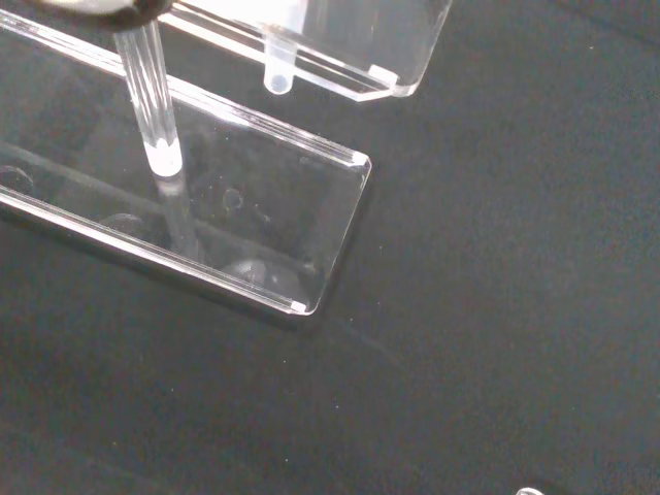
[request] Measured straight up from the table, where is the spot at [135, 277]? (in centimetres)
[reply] 0.0cm.
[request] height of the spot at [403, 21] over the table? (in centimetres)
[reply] 18.5cm.
